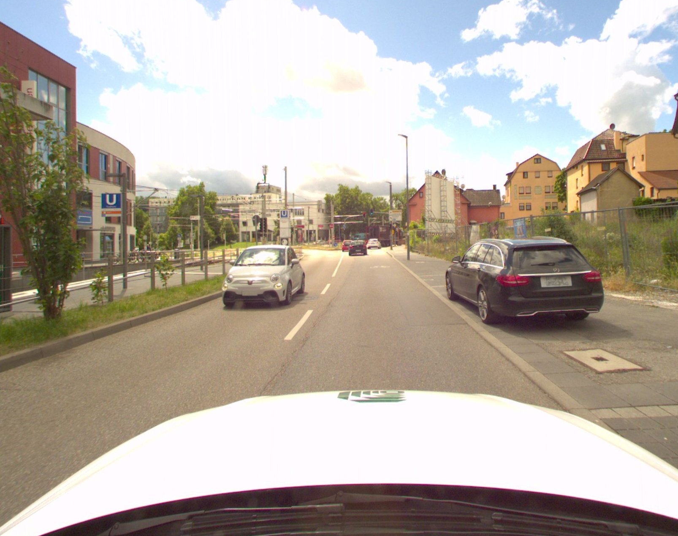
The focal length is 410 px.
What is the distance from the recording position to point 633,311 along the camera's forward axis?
7179 mm

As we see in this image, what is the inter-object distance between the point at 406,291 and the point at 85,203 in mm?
8133

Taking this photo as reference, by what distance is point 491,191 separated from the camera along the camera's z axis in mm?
65236

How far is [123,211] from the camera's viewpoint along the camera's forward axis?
48.5ft

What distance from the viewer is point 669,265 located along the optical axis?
1013cm

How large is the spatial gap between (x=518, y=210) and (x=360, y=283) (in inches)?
2811

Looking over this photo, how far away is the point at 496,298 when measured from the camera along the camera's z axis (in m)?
6.41

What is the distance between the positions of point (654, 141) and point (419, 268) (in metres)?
46.3

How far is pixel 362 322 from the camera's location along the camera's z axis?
7742 millimetres

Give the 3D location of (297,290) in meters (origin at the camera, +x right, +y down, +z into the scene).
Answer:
(-1.14, 0.60, 11.75)

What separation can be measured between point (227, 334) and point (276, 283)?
10.6ft

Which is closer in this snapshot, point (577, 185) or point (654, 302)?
point (654, 302)

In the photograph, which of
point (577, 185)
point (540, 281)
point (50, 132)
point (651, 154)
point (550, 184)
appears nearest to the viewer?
point (540, 281)

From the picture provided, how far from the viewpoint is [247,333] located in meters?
7.16

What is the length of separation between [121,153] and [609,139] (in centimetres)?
6328

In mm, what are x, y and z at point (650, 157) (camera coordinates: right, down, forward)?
(38404, -13321, 46987)

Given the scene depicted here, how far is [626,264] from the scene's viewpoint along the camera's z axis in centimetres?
1166

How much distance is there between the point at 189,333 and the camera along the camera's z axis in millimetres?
7424

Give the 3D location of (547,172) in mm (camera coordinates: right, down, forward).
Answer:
(40201, -18046, 74917)

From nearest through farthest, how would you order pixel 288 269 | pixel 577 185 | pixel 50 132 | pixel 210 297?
pixel 50 132 < pixel 288 269 < pixel 210 297 < pixel 577 185

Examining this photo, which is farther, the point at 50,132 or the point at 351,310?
the point at 351,310

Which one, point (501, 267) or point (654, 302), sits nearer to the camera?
point (501, 267)

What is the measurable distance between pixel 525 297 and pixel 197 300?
7909mm
